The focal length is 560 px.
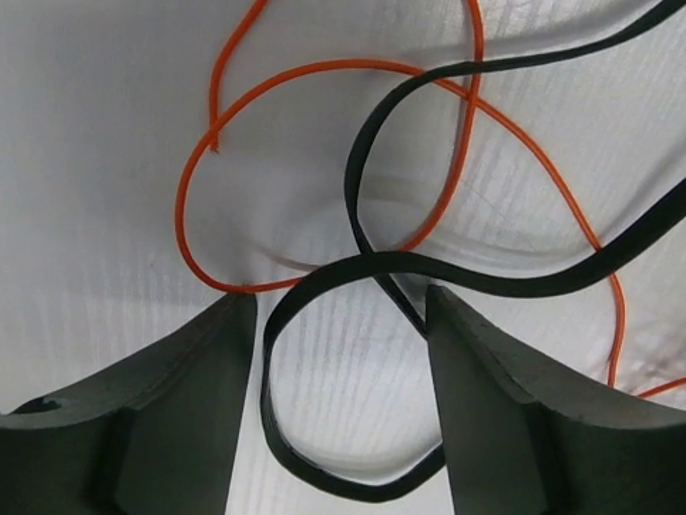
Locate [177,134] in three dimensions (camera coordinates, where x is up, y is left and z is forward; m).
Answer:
(0.028, 0.037, 0.125)

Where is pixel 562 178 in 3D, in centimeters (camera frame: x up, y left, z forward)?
(1.9, -5.4, 13.6)

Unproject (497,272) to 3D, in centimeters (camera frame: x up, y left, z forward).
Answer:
(-0.4, -4.2, 15.1)

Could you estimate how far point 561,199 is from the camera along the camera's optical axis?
13.9 cm

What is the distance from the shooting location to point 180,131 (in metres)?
0.124

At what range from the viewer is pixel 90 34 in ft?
0.367

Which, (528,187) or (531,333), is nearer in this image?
(528,187)

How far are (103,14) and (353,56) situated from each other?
2.03 inches

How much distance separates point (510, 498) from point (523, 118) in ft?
0.279

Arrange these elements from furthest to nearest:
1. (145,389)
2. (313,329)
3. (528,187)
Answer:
(313,329)
(528,187)
(145,389)

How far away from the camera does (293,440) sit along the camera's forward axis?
18.4 centimetres

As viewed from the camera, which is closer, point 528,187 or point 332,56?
point 332,56

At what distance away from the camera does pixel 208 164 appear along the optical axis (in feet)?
0.423

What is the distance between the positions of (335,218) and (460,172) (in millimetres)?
32

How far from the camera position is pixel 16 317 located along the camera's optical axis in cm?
15.1

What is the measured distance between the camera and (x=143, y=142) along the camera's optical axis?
4.94 inches

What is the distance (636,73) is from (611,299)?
0.065 meters

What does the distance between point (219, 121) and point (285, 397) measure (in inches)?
3.50

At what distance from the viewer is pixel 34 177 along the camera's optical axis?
12.9 cm

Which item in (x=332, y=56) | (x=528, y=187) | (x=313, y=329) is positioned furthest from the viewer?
(x=313, y=329)

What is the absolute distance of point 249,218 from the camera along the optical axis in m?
0.137

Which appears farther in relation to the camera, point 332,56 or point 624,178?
point 624,178

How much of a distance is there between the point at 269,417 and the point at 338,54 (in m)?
0.112
